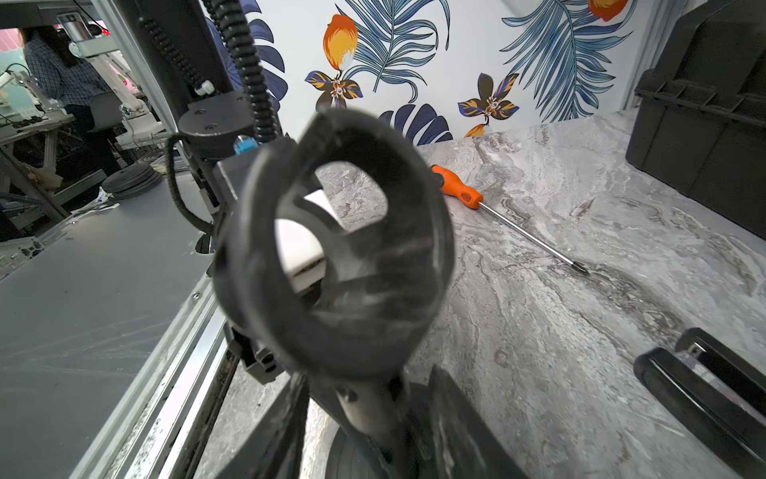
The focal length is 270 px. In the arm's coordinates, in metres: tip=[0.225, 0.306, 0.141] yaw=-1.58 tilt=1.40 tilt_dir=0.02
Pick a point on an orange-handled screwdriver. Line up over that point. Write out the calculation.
Orange-handled screwdriver: at (460, 192)
Spot straight below the gripper: (373, 387)
Offset right in the image ≈ 0.115 m
Offset up in the image ≈ 0.316 m
Image right, in the arm's axes = (cos(yaw), sin(yaw)) = (cos(-1.58), sin(-1.58)) = (-0.009, -1.000)
Image up, in the arm's axes = (-sin(yaw), cos(yaw)) = (1.000, -0.009)
Move = offset right × image right + offset up × image up = 0.115 × (-0.009, -1.000) + 0.316 × (1.000, -0.009) = (0.315, -0.118) m
Target = tip + move = (0.225, 0.306) + (0.315, -0.118) = (0.540, 0.188) m
Distance to move = √(0.315² + (-0.118)²) = 0.336 m
Lined up before moving (within 0.02 m)? 0.336 ≥ 0.02, so no
